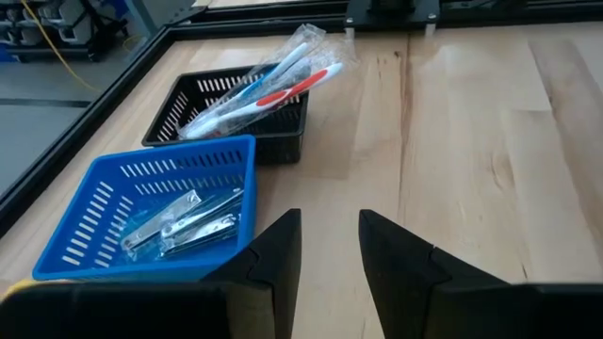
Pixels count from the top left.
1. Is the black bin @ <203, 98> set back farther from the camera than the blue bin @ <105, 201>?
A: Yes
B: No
A
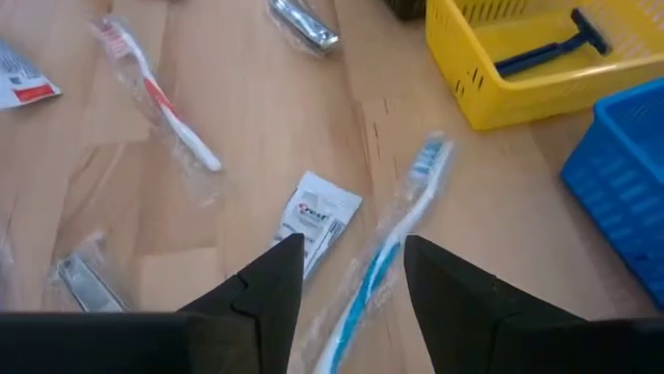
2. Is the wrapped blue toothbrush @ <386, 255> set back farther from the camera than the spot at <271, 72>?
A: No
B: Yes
A
